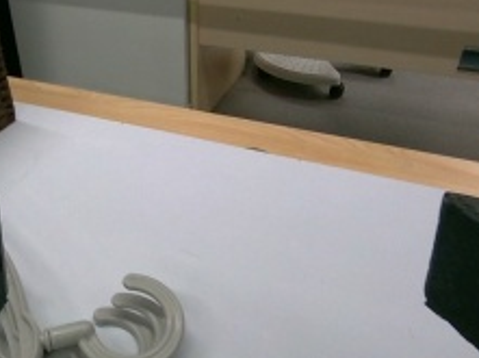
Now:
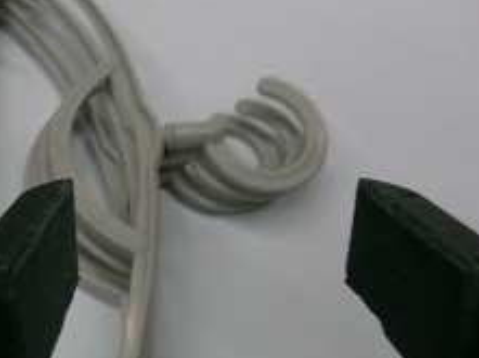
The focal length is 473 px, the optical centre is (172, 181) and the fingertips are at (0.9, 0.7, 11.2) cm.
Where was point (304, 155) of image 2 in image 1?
[165, 335]
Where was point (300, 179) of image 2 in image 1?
[163, 357]
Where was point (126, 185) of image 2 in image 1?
out of view
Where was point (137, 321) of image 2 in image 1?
out of view
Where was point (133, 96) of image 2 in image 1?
[18, 307]
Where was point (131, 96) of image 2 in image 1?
[17, 307]
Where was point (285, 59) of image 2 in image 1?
[159, 250]
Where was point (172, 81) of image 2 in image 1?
[63, 285]
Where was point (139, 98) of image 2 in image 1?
[23, 308]
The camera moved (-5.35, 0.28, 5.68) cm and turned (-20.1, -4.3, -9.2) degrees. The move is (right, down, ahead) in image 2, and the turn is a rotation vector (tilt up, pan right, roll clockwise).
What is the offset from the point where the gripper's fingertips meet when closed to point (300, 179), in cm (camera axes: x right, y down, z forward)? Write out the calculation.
Same point in image 1: (163, 357)
Lens distortion: small
Corrected for the turn = (163, 357) rotated by (20.1, 4.3, 9.2) degrees = (185, 183)
Parallax in x = 185 - 300 = -115 px
Pixels from centre = 185 - 172 = 13 px
Depth = (focal length × move right - pixels from centre × move ahead) / parallax = (473 × (-5.35) - 13 × 5.68) / (-115) = (-2530.55 - 73.84) / (-115) = -2604.39 / (-115) = 22.6 cm
Right of the camera = (x - centre x) × depth / focal length = (300 - 172) × 22.6 / 473 = 6.1 cm
Down from the camera = (y - centre y) × depth / focal length = (179 - 181) × 22.6 / 473 = -0.1 cm
Offset = (right, down, depth) - fingertips = (6.1, -0.1, 22.6) - (0.9, 0.7, 11.2) = (5.2, -0.8, 11.4) cm
If I closed now, would that point be between the fingertips? no
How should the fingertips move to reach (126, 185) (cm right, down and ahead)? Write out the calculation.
Same point in image 1: out of view, so can't triangulate
Depth by eye ≈ 23.0 cm
Right of the camera = (x - centre x) × depth / focal length = (126 - 172) × 23.0 / 473 = -2.2 cm
Down from the camera = (y - centre y) × depth / focal length = (185 - 181) × 23.0 / 473 = 0.2 cm
Offset = (right, down, depth) - fingertips = (-2.2, 0.2, 23.0) - (0.9, 0.7, 11.2) = (-3.1, -0.5, 11.8) cm
If I closed now, would that point be between the fingertips? no
